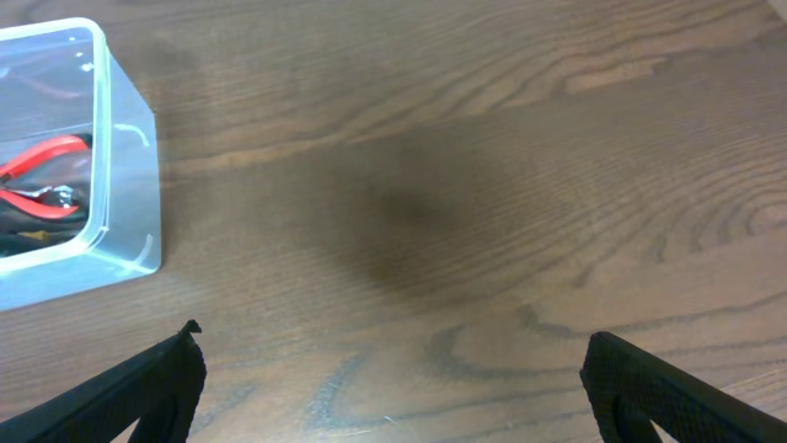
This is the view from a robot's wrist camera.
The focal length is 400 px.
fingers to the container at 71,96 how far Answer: 384 millimetres
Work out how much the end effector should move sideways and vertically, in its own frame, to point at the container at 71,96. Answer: 270 millimetres to the left and 27 millimetres up
